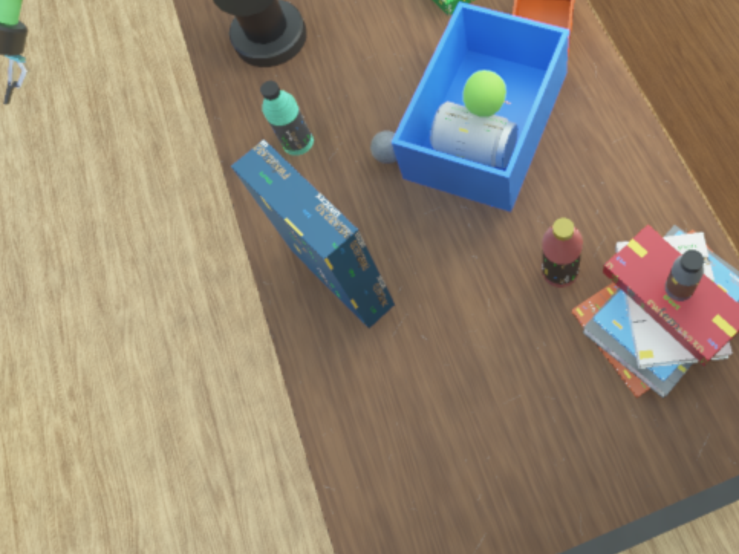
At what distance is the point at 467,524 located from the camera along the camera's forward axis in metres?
1.106

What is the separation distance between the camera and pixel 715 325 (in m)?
1.035

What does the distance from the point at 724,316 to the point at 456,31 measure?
665 millimetres

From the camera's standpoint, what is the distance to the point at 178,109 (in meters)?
2.388

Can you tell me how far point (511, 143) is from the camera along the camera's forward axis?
126.9 centimetres

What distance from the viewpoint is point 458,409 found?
1170 millimetres

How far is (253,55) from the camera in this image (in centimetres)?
145.9

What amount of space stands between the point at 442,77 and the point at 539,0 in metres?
0.280

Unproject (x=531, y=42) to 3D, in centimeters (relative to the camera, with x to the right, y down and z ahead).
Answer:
(28.2, -41.2, 130.8)

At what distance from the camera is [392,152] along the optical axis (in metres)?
1.312

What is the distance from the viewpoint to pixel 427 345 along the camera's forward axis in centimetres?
121.8

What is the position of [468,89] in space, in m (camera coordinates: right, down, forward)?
(0.158, -0.301, 1.213)

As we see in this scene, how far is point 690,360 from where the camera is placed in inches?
42.21

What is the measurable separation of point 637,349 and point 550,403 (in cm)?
15.8

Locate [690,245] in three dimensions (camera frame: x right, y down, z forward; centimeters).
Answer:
(48.9, -4.7, 111.7)

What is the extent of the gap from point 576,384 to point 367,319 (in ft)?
1.107

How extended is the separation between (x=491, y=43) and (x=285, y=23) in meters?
0.392
